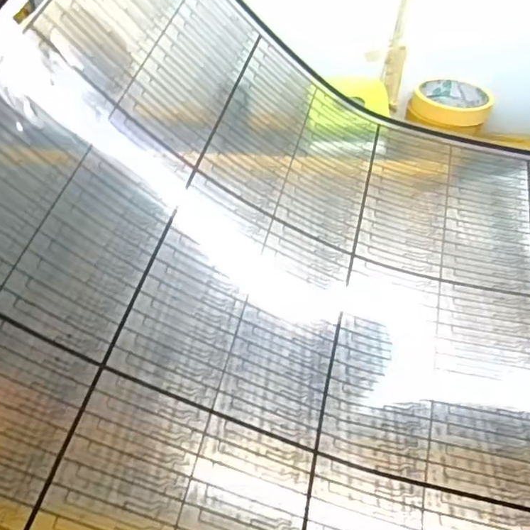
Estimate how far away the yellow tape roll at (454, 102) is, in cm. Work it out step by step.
Edges: (410, 96), (491, 112)
Real size ≈ 10.1 cm
Size in the image = √((491 - 410)² + (112 - 96)²) = 83 px
Focal length ≈ 550 px
Distance from the camera = focal length × real size / size in the image = 550 × 10.1 / 83 = 66.9 cm
